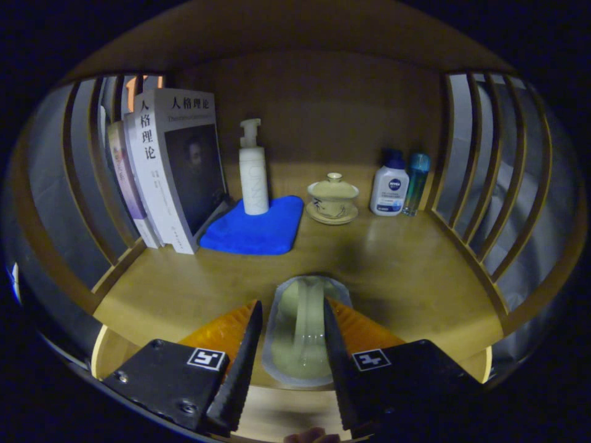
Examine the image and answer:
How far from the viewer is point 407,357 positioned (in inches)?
2.10

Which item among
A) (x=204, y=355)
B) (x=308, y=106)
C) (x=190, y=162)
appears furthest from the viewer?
(x=308, y=106)

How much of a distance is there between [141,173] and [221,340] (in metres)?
0.237

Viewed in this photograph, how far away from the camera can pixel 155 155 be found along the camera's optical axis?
17.2cm

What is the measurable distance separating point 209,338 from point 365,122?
370 mm

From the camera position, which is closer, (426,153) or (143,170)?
(143,170)

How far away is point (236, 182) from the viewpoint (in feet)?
1.211

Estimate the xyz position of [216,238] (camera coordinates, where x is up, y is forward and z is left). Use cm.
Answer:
(-2.7, 26.3, 11.1)

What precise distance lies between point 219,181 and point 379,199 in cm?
29.1

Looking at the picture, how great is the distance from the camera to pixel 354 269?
0.228 m

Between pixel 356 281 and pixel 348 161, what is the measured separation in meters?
0.233

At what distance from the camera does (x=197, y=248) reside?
266 millimetres

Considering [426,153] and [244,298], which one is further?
[426,153]

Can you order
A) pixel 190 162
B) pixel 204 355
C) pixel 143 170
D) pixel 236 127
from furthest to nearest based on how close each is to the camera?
pixel 236 127 → pixel 190 162 → pixel 143 170 → pixel 204 355

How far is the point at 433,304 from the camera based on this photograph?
0.162 m

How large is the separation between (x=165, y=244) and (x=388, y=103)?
460 mm

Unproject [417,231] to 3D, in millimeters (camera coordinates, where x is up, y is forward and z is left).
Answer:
(-19, 294, -210)

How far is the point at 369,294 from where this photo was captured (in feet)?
0.625

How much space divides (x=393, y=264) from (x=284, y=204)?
21.9 centimetres

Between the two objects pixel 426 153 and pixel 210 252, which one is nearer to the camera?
pixel 210 252

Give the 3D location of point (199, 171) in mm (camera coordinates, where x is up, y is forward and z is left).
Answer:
(88, 268, 145)

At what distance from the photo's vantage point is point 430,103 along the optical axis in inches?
8.97

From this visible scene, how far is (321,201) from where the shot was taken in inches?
11.64
